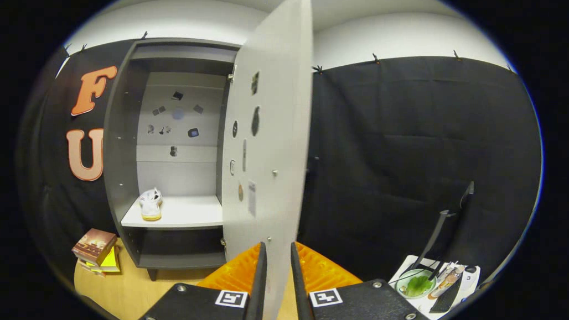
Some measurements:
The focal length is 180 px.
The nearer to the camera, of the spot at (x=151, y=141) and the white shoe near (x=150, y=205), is the white shoe near (x=150, y=205).
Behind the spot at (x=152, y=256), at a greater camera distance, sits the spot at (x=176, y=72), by 7.4 in.
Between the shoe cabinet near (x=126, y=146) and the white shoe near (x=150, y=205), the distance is 10.1 in.
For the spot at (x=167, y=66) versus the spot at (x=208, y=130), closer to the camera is the spot at (x=167, y=66).
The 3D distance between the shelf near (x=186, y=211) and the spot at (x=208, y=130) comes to 15.7 in.
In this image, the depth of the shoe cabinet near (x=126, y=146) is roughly 17.4 in.
